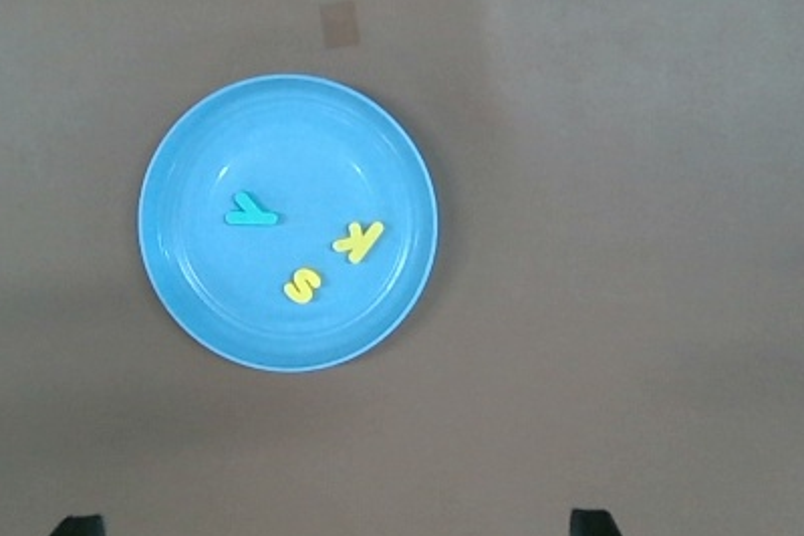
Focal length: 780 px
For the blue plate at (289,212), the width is 20 centimeters.
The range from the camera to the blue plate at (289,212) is 54 centimeters.
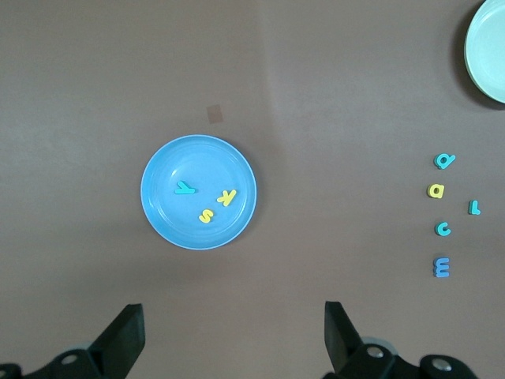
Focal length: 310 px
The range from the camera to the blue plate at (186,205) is 54 centimeters.
